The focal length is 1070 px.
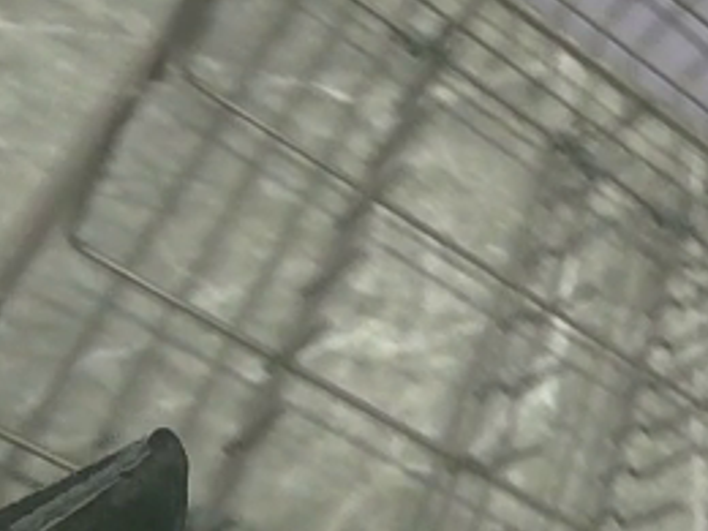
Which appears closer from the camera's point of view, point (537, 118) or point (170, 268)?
point (170, 268)

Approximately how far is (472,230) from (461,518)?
0.562ft

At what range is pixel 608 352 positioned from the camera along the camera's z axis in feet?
2.08

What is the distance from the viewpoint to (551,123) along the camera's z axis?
0.69m

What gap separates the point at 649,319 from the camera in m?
0.66

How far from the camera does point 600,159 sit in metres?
0.69

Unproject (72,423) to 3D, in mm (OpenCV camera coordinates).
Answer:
(-122, 70, 491)

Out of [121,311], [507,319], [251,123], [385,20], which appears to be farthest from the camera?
[385,20]

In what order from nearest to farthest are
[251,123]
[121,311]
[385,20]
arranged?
1. [121,311]
2. [251,123]
3. [385,20]

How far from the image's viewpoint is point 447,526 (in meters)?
0.55

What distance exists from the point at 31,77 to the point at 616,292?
35.1 cm

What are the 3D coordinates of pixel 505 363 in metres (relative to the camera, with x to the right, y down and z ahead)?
(0.086, 0.056, 0.600)

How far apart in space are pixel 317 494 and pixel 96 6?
10.70 inches

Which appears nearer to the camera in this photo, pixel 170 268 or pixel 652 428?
pixel 170 268

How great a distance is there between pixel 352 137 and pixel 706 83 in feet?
0.87

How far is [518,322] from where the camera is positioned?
0.61 metres

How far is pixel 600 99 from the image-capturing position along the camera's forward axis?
2.349 feet

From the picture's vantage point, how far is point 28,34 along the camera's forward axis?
1.831 ft

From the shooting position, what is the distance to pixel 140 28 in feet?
1.92

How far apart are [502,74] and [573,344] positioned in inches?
7.16

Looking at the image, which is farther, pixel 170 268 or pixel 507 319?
pixel 507 319

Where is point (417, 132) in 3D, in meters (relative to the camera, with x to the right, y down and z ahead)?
(0.039, -0.078, 0.638)

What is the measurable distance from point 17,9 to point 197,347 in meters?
0.19
